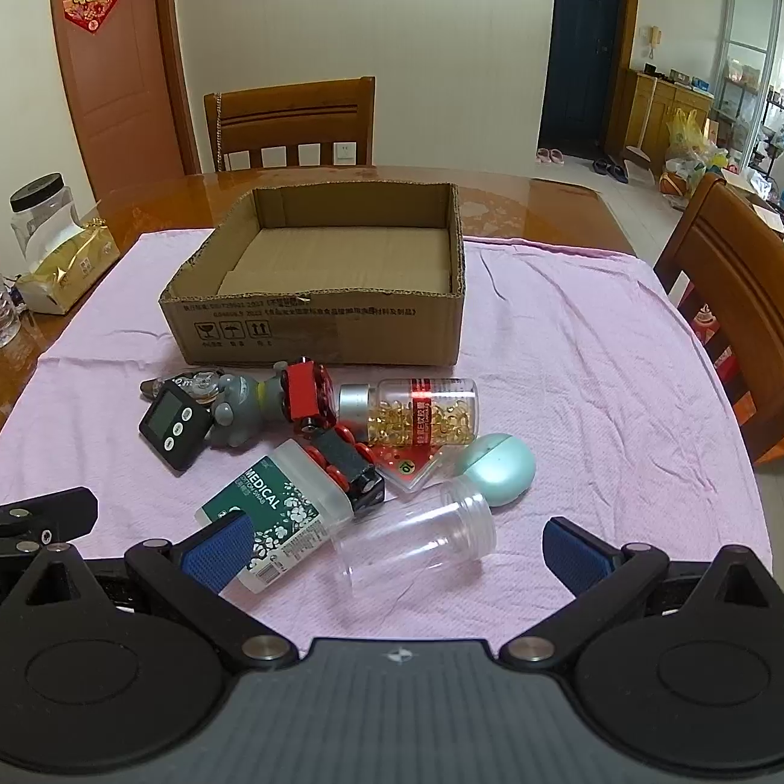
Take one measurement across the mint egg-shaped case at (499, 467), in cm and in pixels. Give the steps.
True span ≈ 5.2 cm
Edge pixels: (472, 441), (525, 492)
Span in pixels = √((525 - 472)² + (492 - 441)²) = 74 px
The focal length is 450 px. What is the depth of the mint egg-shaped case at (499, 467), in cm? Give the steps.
Distance from the camera = focal length · true span / span in pixels = 450 · 5.2 / 74 = 31.6 cm
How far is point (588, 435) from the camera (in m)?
0.339
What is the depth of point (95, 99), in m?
1.154
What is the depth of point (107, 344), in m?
0.413
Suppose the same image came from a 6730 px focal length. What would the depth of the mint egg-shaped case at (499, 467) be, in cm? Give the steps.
Distance from the camera = focal length · true span / span in pixels = 6730 · 5.2 / 74 = 472.9 cm
